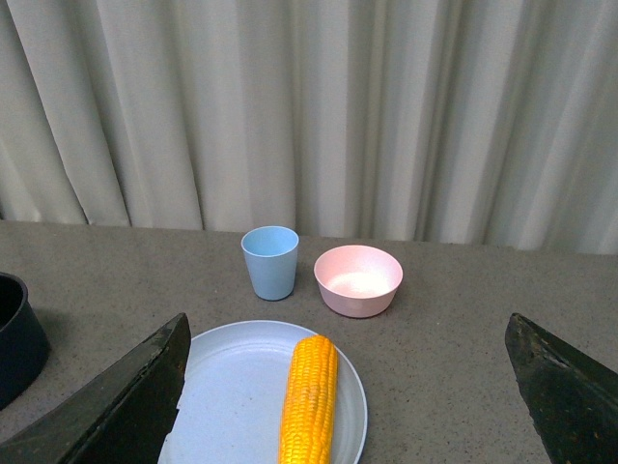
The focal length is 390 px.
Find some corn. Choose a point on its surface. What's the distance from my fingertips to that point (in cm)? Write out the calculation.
Where the fingertips would meet: at (339, 323), depth ≈ 10.0 cm
Corn: at (307, 420), depth ≈ 32.7 cm
Ahead = object depth − fingertip depth = 32.7 − 10.0 = 22.7 cm
Right of the fingertips ≈ -1.0 cm
Down from the fingertips ≈ 13.4 cm
Straight-line distance = √(ahead² + right² + down²) = √(22.7² + (-1.0)² + 13.4²) = 26.4 cm
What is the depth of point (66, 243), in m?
0.681
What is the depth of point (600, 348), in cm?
45.7
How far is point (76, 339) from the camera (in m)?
0.484
